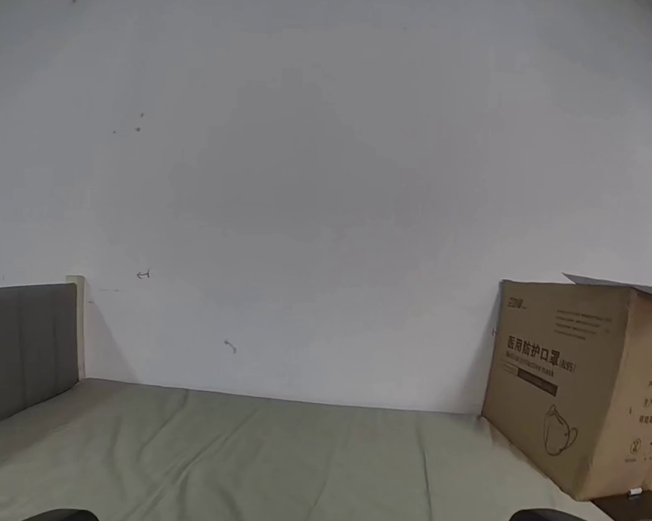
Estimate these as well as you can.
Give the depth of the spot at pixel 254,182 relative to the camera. about 1175 mm
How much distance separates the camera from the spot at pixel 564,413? about 713 mm
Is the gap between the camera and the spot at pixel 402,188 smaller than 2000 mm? yes
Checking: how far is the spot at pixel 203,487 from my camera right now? about 530 mm
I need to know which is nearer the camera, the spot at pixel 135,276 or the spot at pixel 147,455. the spot at pixel 147,455
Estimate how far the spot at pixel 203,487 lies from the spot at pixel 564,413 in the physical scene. about 871 mm
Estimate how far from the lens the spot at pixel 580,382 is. about 693 mm
